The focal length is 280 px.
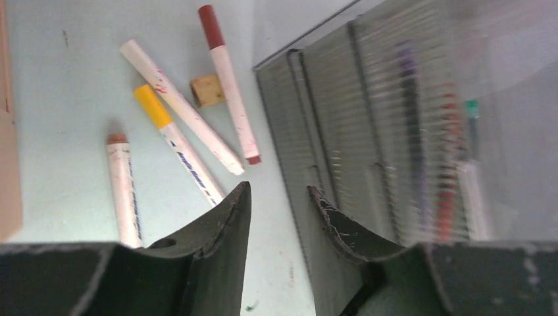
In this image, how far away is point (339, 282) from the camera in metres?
0.06

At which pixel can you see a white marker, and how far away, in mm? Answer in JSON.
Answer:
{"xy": [181, 105], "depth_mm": 204}

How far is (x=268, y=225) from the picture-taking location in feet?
0.82

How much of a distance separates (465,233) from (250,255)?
0.524ft

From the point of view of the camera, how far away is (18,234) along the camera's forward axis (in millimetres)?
161

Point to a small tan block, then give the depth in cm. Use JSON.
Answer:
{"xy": [207, 90], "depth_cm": 21.4}

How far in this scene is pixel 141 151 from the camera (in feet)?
0.65

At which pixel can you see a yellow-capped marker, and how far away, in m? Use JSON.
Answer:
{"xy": [177, 144], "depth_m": 0.203}

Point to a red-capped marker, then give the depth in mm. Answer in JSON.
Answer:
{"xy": [227, 79], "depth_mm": 212}

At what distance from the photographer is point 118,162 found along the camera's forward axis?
0.18m

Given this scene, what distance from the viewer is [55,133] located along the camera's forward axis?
0.17 meters

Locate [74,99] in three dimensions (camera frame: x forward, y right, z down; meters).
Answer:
(0.178, -0.131, -0.038)

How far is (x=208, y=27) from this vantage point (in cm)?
20.6

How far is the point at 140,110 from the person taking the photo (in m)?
0.20

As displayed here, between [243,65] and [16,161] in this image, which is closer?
[16,161]

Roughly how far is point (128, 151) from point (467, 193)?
0.20 meters

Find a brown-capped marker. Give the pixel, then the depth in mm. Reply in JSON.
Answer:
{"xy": [122, 191], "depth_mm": 182}

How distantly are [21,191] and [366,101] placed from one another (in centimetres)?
20.9

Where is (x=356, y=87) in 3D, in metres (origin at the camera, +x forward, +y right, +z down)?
(0.172, 0.047, -0.044)

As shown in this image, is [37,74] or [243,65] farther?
[243,65]

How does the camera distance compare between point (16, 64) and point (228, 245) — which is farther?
point (16, 64)

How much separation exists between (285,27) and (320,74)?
0.10 meters
